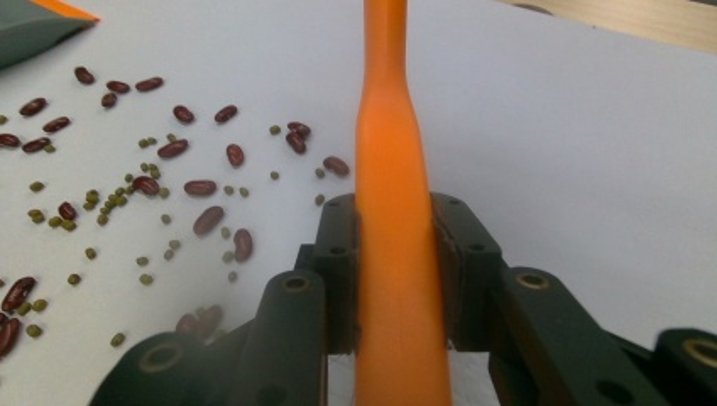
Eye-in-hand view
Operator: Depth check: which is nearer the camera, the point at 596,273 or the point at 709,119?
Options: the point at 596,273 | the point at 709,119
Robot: the point at 596,273
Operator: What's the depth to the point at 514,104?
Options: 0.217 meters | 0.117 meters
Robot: 0.217 meters
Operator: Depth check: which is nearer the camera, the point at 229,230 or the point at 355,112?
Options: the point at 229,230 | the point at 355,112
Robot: the point at 229,230
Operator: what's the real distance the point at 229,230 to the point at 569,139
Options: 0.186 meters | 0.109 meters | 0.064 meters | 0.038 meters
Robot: 0.186 meters
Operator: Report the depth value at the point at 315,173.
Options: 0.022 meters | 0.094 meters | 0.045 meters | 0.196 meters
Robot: 0.196 meters
